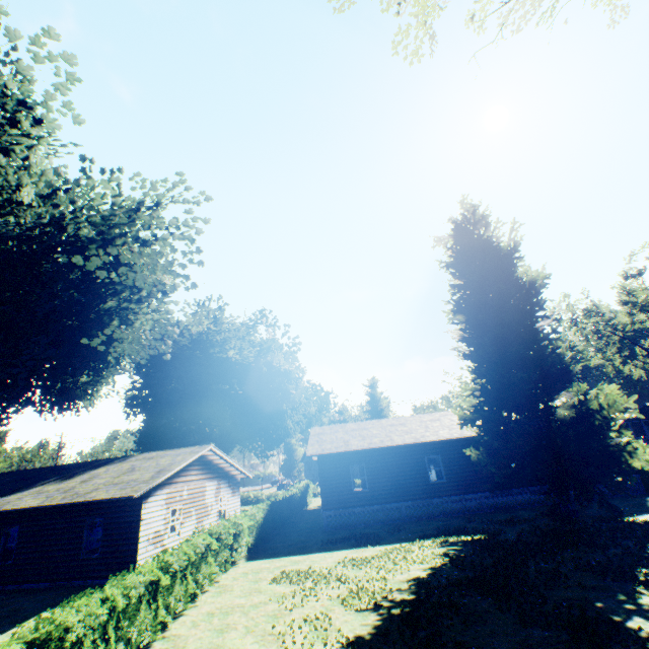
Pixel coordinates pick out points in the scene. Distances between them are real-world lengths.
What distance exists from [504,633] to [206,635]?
768 centimetres

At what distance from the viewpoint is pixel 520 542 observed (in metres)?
13.6

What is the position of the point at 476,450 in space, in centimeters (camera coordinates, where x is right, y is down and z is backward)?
(907, 756, -1942)

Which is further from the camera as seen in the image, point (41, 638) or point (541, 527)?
point (541, 527)

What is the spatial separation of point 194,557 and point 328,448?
11.3 metres

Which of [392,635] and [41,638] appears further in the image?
[392,635]

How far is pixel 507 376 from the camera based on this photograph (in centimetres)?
1894

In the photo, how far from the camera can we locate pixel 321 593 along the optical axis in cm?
1083

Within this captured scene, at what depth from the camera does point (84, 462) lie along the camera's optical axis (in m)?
22.3

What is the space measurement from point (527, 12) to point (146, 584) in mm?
16869

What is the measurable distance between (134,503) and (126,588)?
911 cm

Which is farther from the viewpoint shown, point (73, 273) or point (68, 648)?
point (73, 273)

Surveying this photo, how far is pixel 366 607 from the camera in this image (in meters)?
9.41

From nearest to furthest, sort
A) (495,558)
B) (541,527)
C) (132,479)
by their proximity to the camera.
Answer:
(495,558)
(541,527)
(132,479)

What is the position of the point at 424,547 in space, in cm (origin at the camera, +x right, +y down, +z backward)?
(446, 993, -1448)

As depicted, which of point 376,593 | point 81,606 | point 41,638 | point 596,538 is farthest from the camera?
point 596,538

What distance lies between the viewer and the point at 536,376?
62.4 ft

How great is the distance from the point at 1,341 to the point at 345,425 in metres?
21.6

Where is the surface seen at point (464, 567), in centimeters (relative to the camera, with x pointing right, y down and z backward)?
(502, 869, -1161)

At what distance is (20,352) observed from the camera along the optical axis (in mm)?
17359

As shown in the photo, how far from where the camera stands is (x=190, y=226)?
42.8 feet

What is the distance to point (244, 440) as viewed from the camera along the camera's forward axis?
128 feet

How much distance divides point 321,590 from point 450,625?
15.6ft
